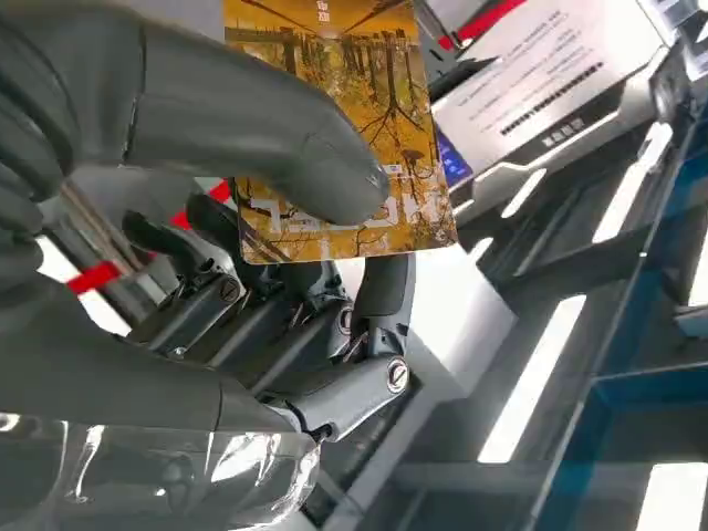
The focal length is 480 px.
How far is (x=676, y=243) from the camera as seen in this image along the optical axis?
2.986 meters

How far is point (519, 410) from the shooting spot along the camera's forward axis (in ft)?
8.968

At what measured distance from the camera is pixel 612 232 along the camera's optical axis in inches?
144.98

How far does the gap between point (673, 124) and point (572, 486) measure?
3.621 metres

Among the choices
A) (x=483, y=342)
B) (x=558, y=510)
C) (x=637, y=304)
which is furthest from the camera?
(x=483, y=342)

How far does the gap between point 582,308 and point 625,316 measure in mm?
655

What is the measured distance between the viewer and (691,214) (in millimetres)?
3163

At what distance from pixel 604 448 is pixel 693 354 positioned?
63.6 centimetres

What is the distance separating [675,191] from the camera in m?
3.305

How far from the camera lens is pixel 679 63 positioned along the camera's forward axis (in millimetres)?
4408

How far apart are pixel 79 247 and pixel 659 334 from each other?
331.4 cm

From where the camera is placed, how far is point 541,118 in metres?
5.703

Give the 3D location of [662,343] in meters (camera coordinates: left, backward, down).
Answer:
(-1.605, -2.406, 0.407)

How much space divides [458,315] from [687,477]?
2.085 meters

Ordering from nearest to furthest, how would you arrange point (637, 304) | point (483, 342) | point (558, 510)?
point (558, 510) → point (637, 304) → point (483, 342)

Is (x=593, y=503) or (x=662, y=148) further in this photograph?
(x=662, y=148)

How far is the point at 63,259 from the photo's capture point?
9.346 ft

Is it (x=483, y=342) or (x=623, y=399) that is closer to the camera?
(x=623, y=399)

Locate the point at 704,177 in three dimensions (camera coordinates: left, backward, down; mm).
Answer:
(-2621, -3451, -659)

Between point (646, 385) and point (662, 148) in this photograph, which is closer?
point (646, 385)

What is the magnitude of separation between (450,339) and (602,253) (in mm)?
1338

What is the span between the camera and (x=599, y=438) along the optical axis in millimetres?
2189

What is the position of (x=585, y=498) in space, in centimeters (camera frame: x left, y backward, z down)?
(-101.3, -202.3, 101.8)
